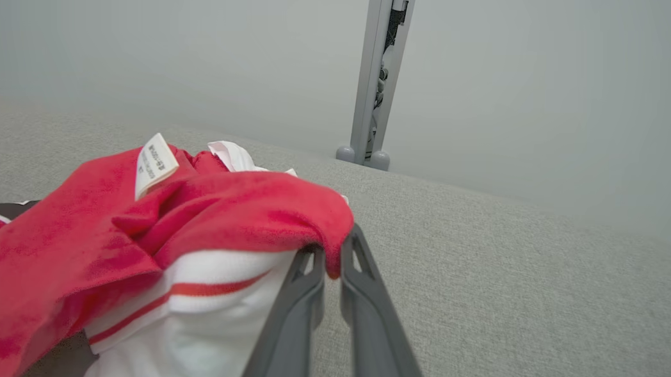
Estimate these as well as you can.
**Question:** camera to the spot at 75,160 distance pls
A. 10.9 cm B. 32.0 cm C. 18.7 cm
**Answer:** B. 32.0 cm

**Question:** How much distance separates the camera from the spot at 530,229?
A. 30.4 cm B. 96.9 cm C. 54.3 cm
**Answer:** A. 30.4 cm

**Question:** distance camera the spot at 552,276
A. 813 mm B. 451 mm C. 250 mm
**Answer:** C. 250 mm

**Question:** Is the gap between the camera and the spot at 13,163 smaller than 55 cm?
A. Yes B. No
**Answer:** A. Yes

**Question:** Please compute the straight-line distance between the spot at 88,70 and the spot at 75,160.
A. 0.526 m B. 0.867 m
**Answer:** A. 0.526 m

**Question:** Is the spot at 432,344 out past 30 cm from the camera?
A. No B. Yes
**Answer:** A. No

